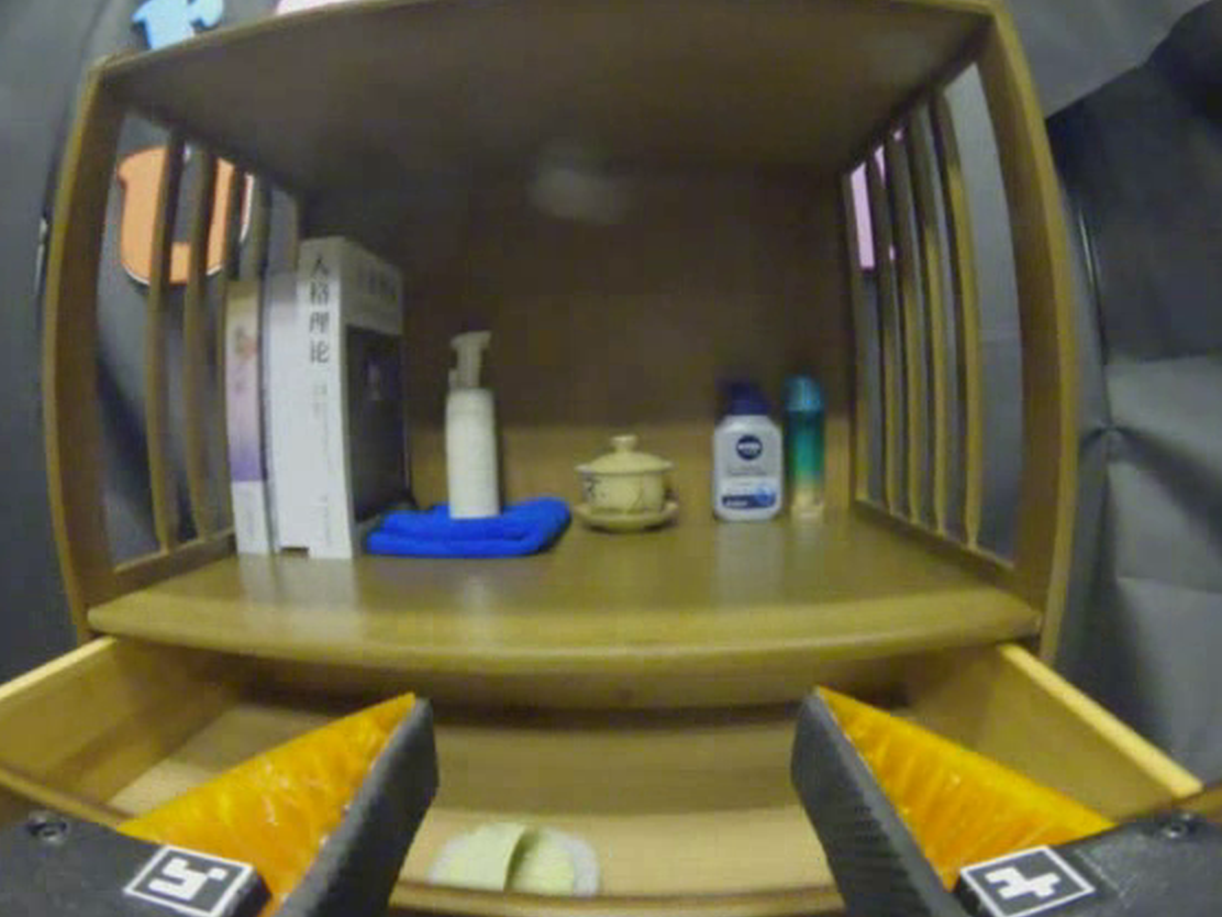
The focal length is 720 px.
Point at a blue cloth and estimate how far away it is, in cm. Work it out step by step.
Location: (438, 535)
Edges: (367, 541), (568, 523)
Size in the image = √((568 − 367)² + (541 − 523)²) = 202 px
Physical size ≈ 15.8 cm
Distance from the camera = focal length × physical size ÷ size in the image = 720 × 15.8 ÷ 202 = 56.3 cm
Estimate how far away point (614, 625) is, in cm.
36.1
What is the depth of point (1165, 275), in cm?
73.1
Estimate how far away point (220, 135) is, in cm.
42.1
